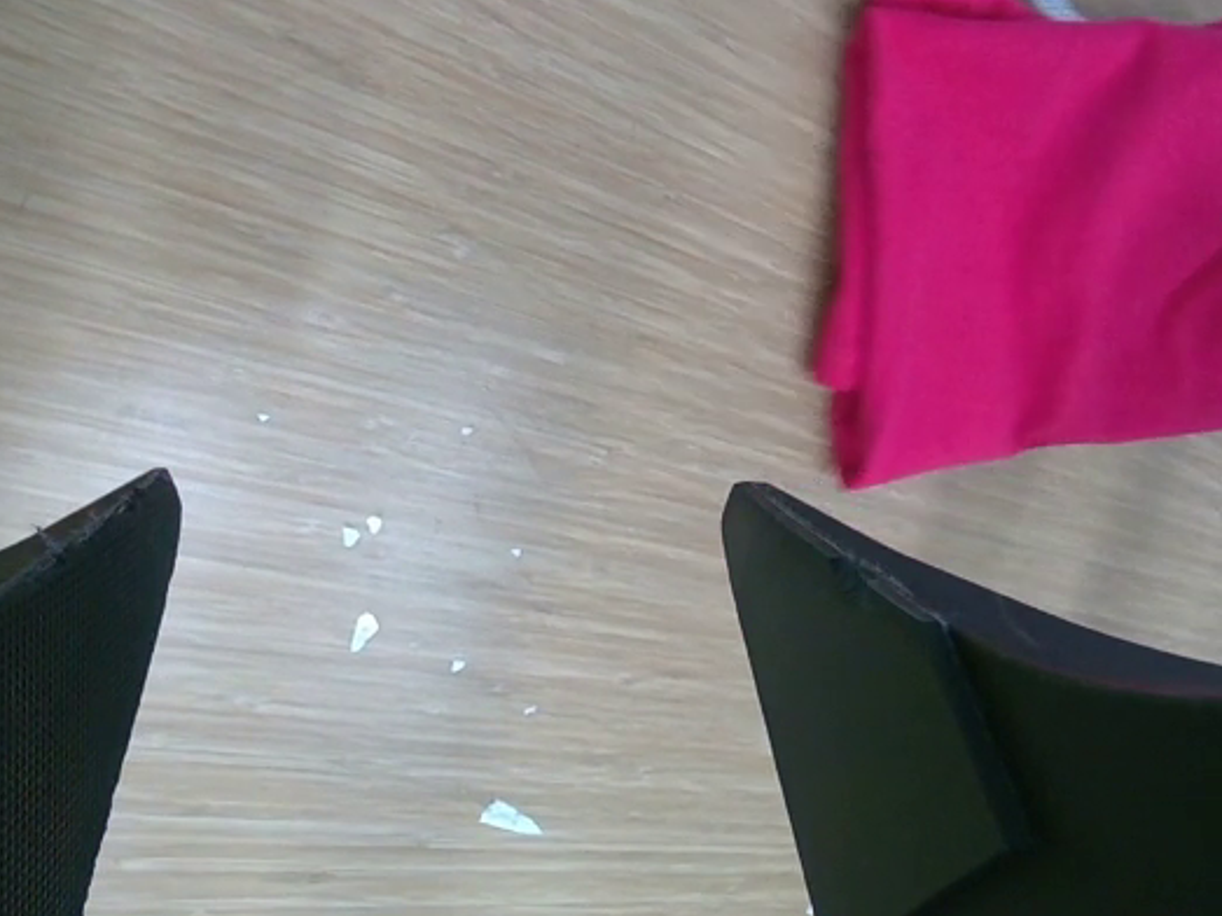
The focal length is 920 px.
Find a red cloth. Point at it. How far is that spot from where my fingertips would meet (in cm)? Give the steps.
Where the fingertips would meet: pixel (458, 489), depth ~ 14.9 cm
Red cloth: pixel (1029, 295), depth ~ 45.6 cm
Forward = object depth - fingertip depth = 45.6 - 14.9 = 30.7 cm
Right of the fingertips ~ 27.9 cm
Down from the fingertips ~ -5.9 cm
Total distance = sqrt(forward**2 + right**2 + down**2) = sqrt(30.7**2 + 27.9**2 + (-5.9)**2) = 41.9 cm
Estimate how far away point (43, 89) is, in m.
0.29
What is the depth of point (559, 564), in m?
0.40
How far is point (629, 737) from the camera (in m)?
0.43
